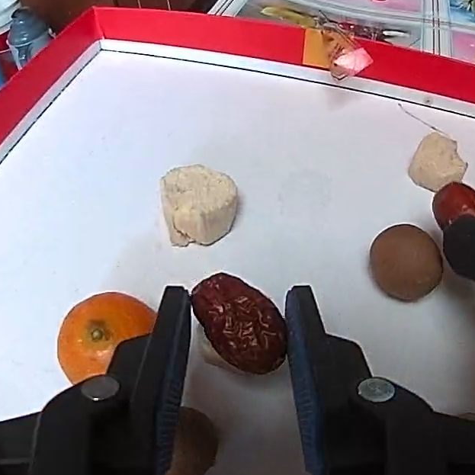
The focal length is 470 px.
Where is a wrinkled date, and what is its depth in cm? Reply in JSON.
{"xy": [245, 329], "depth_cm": 11.4}
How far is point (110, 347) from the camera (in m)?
0.11
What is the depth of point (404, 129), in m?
0.21
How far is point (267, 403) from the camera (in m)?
0.13
